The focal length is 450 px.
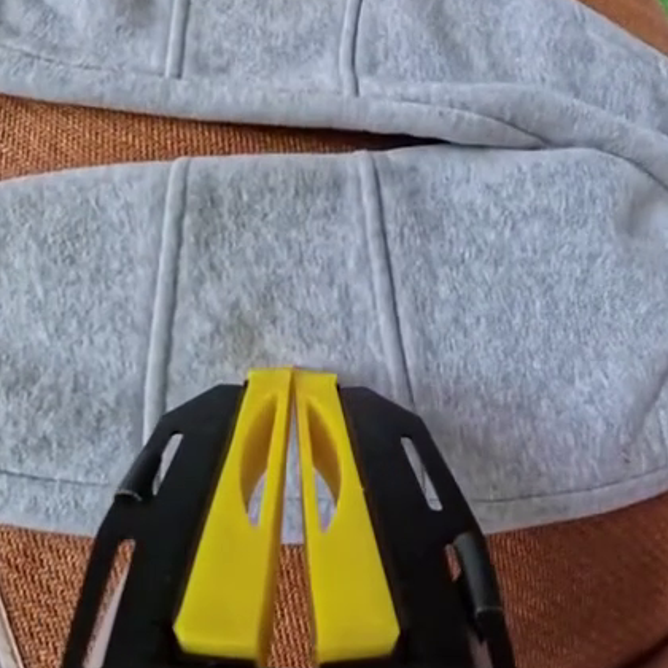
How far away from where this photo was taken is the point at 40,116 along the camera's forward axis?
0.937ft

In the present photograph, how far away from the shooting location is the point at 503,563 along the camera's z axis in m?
0.329

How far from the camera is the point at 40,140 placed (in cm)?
28.3

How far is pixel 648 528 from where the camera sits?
1.226 feet

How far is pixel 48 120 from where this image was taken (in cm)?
28.6

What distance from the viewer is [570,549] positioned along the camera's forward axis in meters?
0.345

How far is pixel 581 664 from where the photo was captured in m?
0.330

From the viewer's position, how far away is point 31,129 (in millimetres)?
283

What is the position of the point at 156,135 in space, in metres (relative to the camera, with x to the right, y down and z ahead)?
(-0.131, -0.153, 0.305)

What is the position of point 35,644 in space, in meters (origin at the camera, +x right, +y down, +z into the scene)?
(-0.216, 0.225, 0.227)

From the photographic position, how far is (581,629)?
1.100 feet

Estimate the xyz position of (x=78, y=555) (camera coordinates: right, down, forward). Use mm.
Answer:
(-177, 154, 254)
